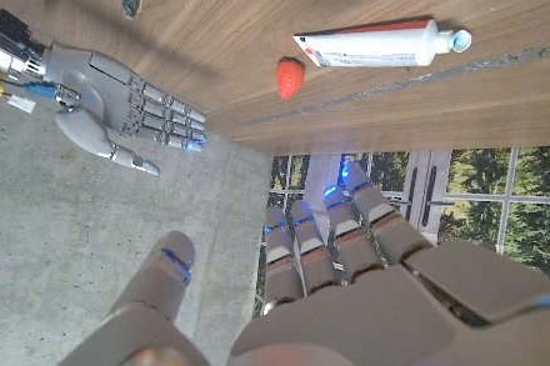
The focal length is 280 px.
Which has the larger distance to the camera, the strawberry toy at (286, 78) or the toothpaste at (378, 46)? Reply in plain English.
The strawberry toy, I'd say.
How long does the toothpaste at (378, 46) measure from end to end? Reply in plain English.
That's around 185 mm.
